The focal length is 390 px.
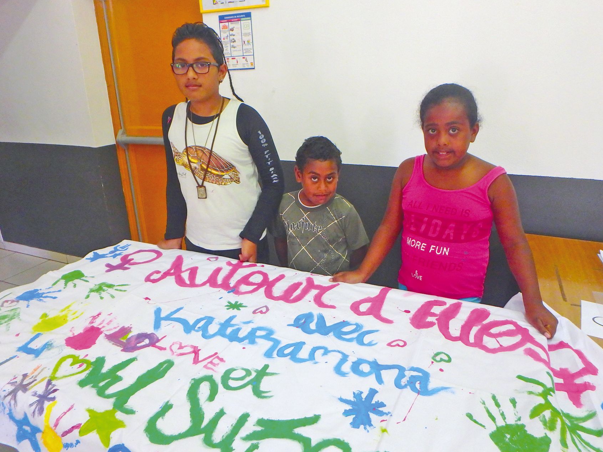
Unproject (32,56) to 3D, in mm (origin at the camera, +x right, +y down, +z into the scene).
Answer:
(-1835, -1159, 2685)

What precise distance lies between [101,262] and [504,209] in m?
1.32

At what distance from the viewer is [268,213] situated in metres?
1.42

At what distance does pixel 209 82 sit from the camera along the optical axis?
4.28ft

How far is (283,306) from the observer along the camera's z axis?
1.09 m

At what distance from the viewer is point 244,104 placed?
1.39 m

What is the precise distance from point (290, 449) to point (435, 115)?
931 mm

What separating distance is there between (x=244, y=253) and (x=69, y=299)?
543 millimetres

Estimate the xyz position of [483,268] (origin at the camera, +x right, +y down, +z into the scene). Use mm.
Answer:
(587, 137, 1255)

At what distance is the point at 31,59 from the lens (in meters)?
2.70

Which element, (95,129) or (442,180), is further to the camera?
(95,129)

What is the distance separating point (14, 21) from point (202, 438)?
125 inches

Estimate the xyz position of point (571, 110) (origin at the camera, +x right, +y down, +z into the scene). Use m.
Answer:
(1.11, -0.47, 1.58)

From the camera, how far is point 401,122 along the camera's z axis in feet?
6.14

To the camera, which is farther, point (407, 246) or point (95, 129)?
point (95, 129)

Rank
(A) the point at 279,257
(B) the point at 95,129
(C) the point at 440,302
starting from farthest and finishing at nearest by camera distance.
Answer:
(B) the point at 95,129
(A) the point at 279,257
(C) the point at 440,302

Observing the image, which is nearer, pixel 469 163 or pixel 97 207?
pixel 469 163

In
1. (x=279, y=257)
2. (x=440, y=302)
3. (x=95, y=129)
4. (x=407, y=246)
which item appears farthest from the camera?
(x=95, y=129)

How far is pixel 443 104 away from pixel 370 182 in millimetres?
907

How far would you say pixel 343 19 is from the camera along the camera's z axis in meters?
1.85

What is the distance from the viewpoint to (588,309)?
1.17m

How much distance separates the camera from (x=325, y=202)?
1.46 metres

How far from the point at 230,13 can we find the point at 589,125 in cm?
178
